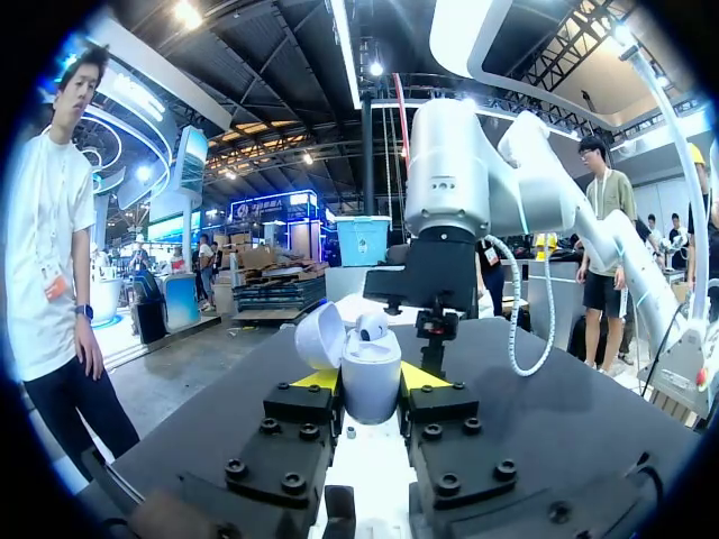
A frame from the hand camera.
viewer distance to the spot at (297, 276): 299.2 centimeters
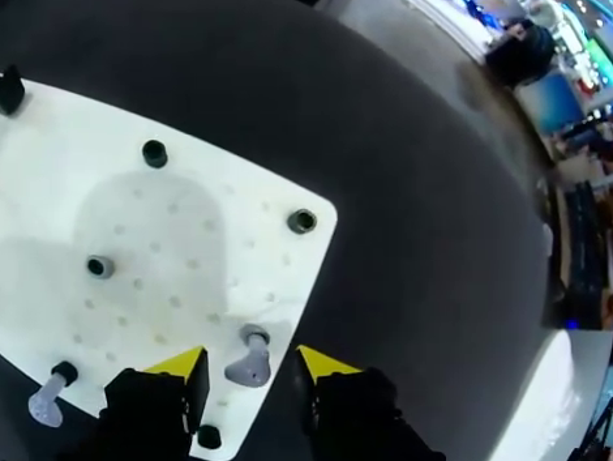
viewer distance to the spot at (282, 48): 16.4 centimeters
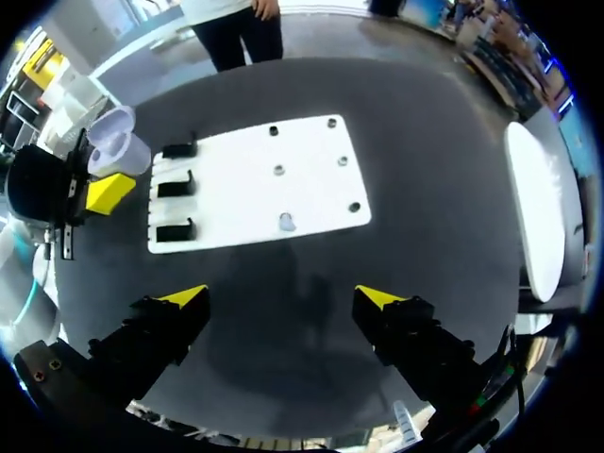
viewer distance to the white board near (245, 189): 23.6 centimeters
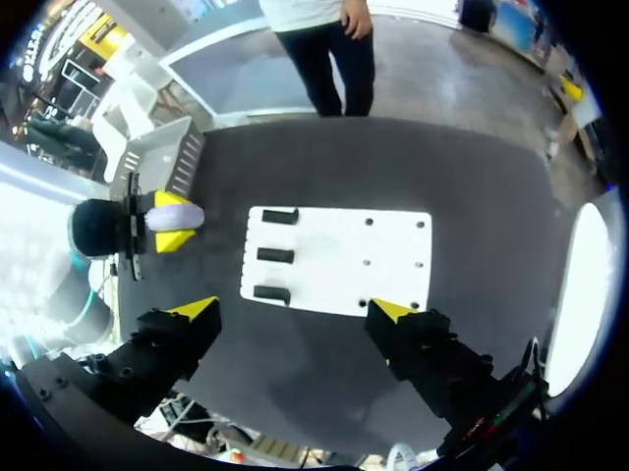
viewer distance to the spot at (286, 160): 35.5 centimeters
